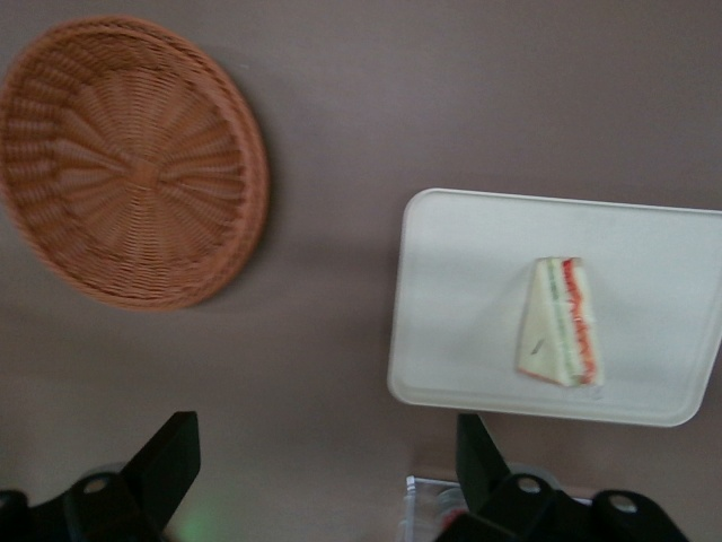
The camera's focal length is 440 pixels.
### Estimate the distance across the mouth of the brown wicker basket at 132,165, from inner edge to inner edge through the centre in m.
0.27

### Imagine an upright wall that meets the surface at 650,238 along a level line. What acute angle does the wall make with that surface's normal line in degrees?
1

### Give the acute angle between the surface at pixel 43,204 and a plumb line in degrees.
34

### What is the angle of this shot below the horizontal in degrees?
75

